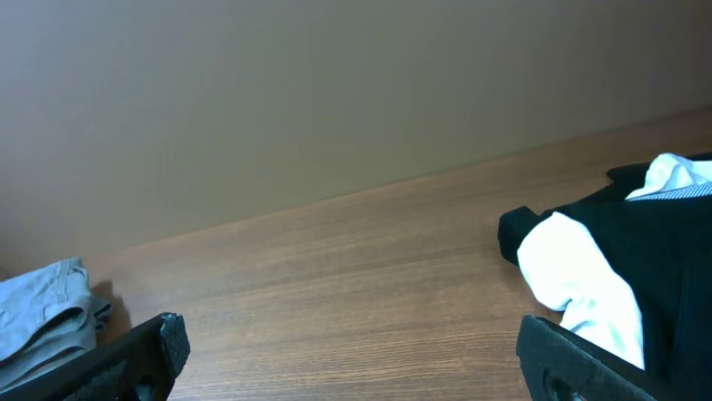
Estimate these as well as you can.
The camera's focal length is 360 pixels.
Question: How far is the black garment at (651, 234) from the end of the gripper fingers (centimetres)?
Answer: 35.0

Question: What is the separation between the fingertips and the white garment at (576, 285) (centimetres)?
Answer: 26.1

